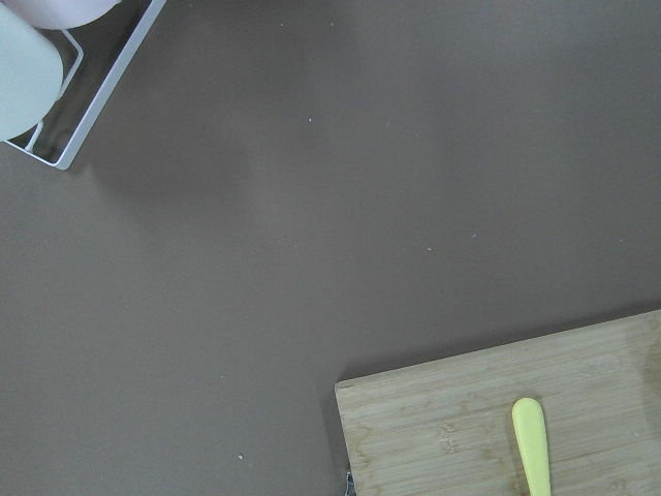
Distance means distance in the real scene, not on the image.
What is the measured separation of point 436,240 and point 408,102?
0.361ft

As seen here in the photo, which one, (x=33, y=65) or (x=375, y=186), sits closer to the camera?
(x=33, y=65)

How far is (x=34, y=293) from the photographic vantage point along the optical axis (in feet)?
1.19

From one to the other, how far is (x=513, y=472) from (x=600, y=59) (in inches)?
12.84

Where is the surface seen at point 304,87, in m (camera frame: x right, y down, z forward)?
(-0.021, -0.128, 0.376)

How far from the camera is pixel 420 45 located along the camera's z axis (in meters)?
0.38

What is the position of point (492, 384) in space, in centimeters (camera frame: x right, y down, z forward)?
(11.7, 9.7, 34.9)

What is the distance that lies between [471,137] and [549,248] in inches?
4.13

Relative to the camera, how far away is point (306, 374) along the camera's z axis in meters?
0.36

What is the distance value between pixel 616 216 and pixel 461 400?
188mm

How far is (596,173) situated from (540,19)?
13.1cm

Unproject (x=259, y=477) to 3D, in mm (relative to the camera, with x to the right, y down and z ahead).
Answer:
(-53, 168, 356)

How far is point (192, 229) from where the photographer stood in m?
0.37

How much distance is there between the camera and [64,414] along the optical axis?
0.36 meters

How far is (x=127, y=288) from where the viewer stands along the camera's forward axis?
1.191 ft

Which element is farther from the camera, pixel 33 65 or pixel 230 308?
pixel 230 308

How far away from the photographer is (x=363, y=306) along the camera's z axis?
0.37 meters

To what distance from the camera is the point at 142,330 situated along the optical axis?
36.1cm

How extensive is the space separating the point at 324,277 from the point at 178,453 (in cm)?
16.9

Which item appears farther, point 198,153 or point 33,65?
point 198,153

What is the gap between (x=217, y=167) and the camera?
37.0 centimetres
